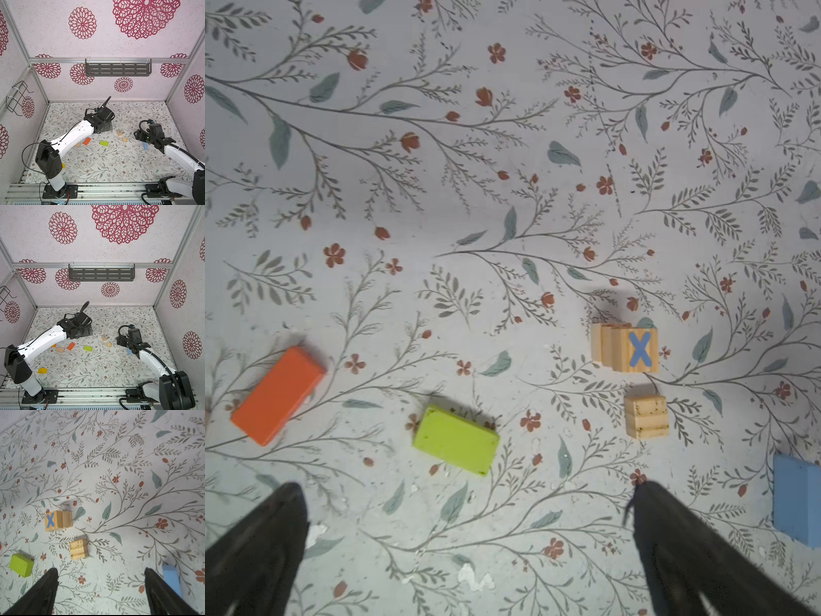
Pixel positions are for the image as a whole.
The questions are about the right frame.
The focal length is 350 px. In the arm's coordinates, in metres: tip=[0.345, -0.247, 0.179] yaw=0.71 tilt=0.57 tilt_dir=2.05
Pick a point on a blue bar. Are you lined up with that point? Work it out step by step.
Blue bar: pixel (798, 498)
Spot straight below the gripper: (437, 395)
Error right in the picture ≈ 0.302 m
Error up in the picture ≈ -0.084 m
Picture right, in the arm's axes = (cos(yaw), sin(yaw)) = (cos(0.71), sin(0.71)) = (0.758, 0.652)
Picture up, in the arm's axes = (-sin(yaw), cos(yaw)) = (-0.652, 0.758)
Move = error right × picture right + error up × picture up = 0.302 × (0.758, 0.652) + (-0.084) × (-0.652, 0.758) = (0.284, 0.133) m
Target = tip + move = (0.345, -0.247) + (0.284, 0.133) = (0.629, -0.114) m
Distance to move = √(0.284² + 0.133²) = 0.314 m
Lined up (within 0.02 m)? 0.314 ≥ 0.02, so no
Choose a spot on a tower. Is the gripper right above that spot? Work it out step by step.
Tower: pixel (631, 349)
Spot straight below the gripper: (437, 395)
Error right in the picture ≈ 0.139 m
Error up in the picture ≈ 0.034 m
Picture right, in the arm's axes = (cos(yaw), sin(yaw)) = (cos(0.71), sin(0.71)) = (0.758, 0.652)
Picture up, in the arm's axes = (-sin(yaw), cos(yaw)) = (-0.652, 0.758)
Move = error right × picture right + error up × picture up = 0.139 × (0.758, 0.652) + 0.034 × (-0.652, 0.758) = (0.083, 0.116) m
Target = tip + move = (0.345, -0.247) + (0.083, 0.116) = (0.428, -0.131) m
Distance to move = √(0.083² + 0.116²) = 0.143 m
Lined up (within 0.02 m)? 0.143 ≥ 0.02, so no
